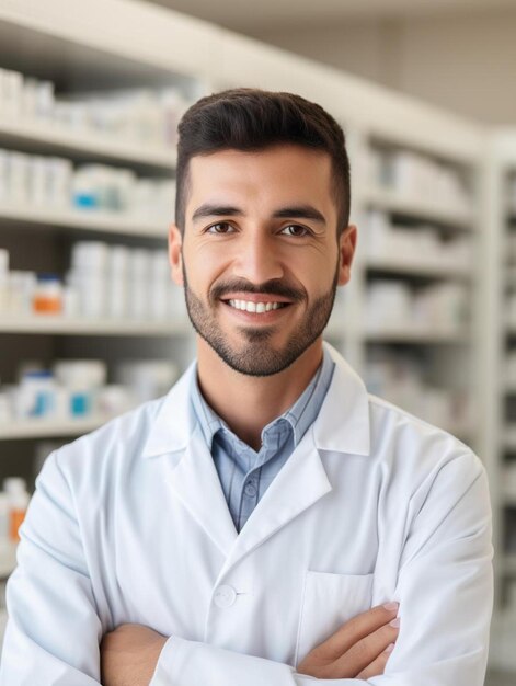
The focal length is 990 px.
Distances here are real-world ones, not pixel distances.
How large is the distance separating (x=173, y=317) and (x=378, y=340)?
1.83m

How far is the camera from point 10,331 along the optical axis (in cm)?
315

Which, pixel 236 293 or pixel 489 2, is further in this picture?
pixel 489 2

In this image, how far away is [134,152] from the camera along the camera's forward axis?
11.4 ft

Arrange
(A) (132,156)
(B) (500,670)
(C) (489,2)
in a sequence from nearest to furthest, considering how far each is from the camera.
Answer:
1. (A) (132,156)
2. (B) (500,670)
3. (C) (489,2)

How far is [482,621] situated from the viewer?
1506mm

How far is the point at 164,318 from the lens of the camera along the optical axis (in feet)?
11.8

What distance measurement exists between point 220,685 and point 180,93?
262 centimetres

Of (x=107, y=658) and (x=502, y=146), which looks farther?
(x=502, y=146)

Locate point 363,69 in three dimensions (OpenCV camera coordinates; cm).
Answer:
(71, -183, 666)

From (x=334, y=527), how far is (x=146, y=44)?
2253mm

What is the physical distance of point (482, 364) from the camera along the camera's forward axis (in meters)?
5.53

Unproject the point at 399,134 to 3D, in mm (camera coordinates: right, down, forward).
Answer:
(684, -1010, 4809)

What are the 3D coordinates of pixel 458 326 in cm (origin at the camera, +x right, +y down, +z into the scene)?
(110, -9, 545)

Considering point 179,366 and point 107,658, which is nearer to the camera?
point 107,658

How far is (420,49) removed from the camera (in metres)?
6.52

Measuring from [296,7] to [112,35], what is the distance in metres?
3.15

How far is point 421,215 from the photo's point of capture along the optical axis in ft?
17.3

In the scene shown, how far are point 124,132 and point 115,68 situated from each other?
0.22 metres

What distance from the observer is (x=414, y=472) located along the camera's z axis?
5.28ft

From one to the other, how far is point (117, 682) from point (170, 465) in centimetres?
36

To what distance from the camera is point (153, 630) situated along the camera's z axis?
161 cm

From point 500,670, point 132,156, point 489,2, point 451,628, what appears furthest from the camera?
point 489,2
